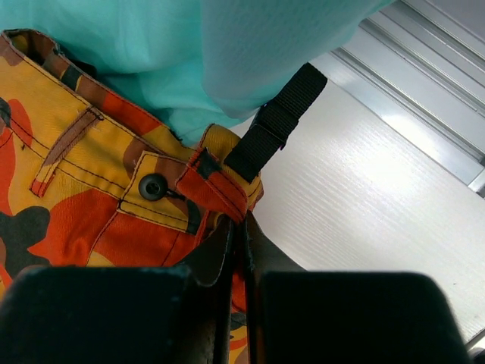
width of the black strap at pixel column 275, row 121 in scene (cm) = 1.7
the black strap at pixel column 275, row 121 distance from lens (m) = 0.130
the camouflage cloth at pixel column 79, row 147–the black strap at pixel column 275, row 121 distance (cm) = 12.3
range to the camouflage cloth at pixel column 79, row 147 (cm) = 17.8
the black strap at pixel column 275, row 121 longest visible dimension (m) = 0.056
